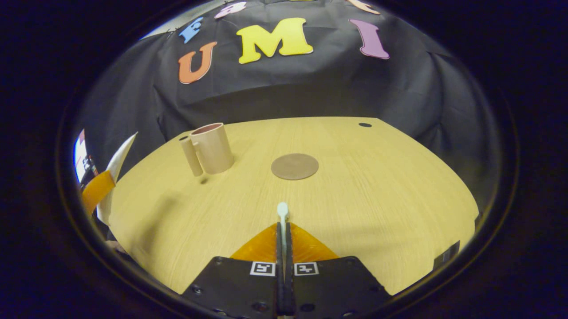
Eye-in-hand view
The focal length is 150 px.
- the wooden desk @ (364,194) range from camera: 195 millimeters
- real distance the white toothbrush @ (282,211) to the cup @ (213,148): 185 millimeters
- distance between the round brown coaster @ (294,165) and the wooden desk @ (364,194): 146 millimeters
- distance from pixel (225,221) to pixel (230,69): 737 millimeters
- the cup @ (213,148) distance from viewpoint: 247 millimeters
- the round brown coaster @ (294,165) depth (from camera): 283 millimeters
- camera range to the white toothbrush @ (282,211): 171 millimeters
- estimated depth of pixel (225,221): 171 millimeters
